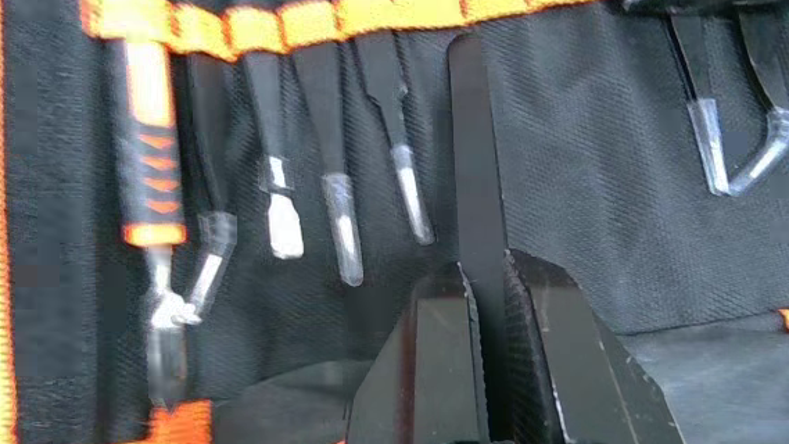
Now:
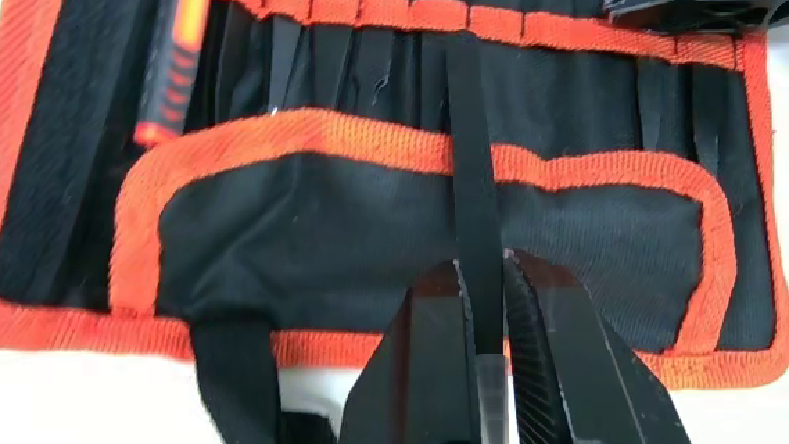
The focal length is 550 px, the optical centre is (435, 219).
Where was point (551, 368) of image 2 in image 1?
on the gripper
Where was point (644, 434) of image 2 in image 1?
on the gripper
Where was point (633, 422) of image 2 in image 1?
on the gripper
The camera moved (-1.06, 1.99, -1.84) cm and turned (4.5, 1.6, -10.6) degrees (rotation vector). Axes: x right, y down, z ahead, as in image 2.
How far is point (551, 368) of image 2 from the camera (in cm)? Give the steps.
Same point in image 1: it moves with the camera, so can't triangulate
Depth: about 6.6 cm
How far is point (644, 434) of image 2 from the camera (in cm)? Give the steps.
Same point in image 1: it moves with the camera, so can't triangulate
Depth: about 5.9 cm
